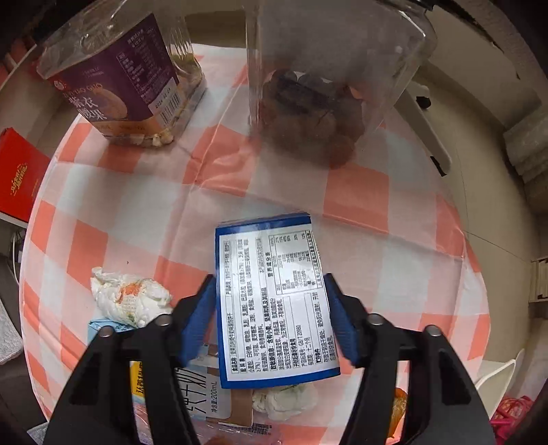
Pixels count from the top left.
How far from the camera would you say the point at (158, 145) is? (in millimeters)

155 mm

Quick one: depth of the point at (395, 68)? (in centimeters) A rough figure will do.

7 cm

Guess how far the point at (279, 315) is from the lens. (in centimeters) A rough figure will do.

9 cm

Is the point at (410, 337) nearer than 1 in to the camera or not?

no

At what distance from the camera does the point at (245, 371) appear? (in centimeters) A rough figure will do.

8 cm

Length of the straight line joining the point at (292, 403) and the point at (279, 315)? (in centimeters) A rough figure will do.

6 cm

